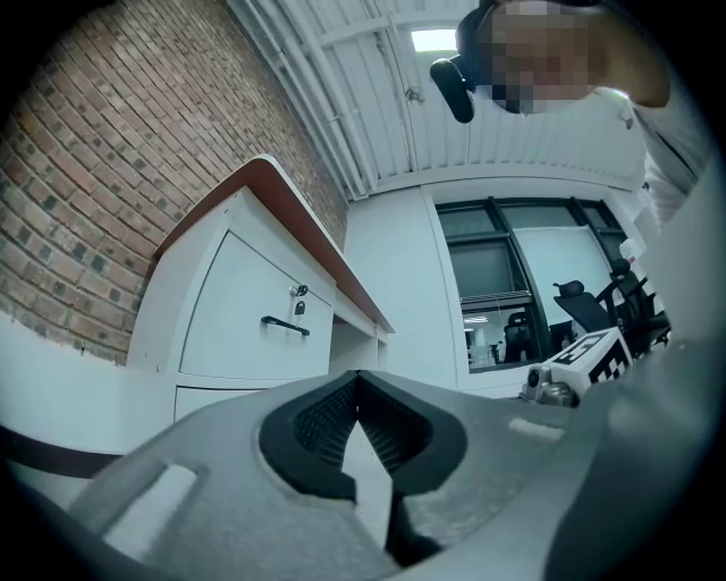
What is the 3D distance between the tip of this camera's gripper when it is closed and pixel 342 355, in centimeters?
83.3

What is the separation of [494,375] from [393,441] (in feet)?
5.369

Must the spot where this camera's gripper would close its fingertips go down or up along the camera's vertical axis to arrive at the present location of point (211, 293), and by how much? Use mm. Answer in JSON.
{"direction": "up", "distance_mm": 47}

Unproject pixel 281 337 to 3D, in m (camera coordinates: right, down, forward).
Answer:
(-0.125, 0.083, 0.264)

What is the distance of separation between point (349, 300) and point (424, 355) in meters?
0.991

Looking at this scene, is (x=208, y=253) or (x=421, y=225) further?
(x=421, y=225)

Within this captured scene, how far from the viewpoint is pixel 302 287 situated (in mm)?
295

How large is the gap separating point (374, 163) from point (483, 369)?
2769 millimetres

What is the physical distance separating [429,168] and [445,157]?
0.274 metres

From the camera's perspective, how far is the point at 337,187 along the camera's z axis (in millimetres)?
2031

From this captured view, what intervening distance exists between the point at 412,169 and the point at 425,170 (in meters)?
0.197

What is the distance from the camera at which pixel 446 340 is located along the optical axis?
124.9cm

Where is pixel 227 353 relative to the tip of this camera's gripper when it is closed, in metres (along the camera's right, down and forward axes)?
(-0.164, 0.026, 0.060)

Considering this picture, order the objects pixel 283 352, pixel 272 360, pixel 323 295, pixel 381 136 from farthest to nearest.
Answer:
pixel 381 136 → pixel 323 295 → pixel 283 352 → pixel 272 360

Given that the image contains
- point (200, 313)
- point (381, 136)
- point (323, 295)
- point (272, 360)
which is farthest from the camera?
point (381, 136)

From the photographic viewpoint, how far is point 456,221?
2136mm

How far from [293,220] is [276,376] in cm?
26.1

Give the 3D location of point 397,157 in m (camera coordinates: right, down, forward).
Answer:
(0.547, -1.763, 1.945)

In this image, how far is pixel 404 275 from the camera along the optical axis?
1615mm

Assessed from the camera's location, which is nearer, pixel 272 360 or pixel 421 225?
pixel 272 360

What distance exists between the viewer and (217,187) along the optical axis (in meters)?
0.202

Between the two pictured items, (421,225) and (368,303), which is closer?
(368,303)

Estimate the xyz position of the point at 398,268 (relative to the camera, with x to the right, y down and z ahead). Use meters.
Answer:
(0.415, -0.192, 1.667)

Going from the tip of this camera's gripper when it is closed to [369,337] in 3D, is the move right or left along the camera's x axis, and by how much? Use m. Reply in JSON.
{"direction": "right", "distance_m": 0.055}

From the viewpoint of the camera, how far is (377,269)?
1.741 meters

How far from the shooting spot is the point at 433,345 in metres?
1.269

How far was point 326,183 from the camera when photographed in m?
1.712
